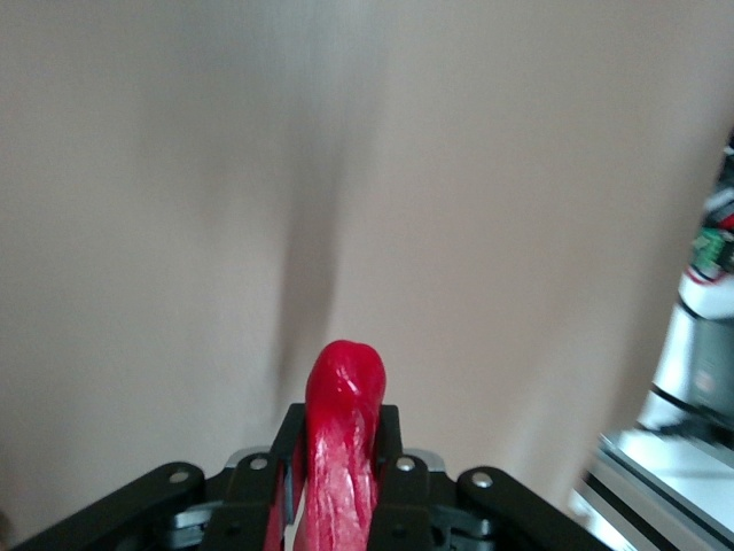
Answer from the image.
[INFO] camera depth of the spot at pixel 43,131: 23.7 cm
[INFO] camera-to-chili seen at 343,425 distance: 13.9 cm
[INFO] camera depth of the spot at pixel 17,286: 24.8 cm
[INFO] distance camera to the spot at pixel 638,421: 38.1 cm
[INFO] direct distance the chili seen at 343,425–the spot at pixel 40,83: 24.2 cm
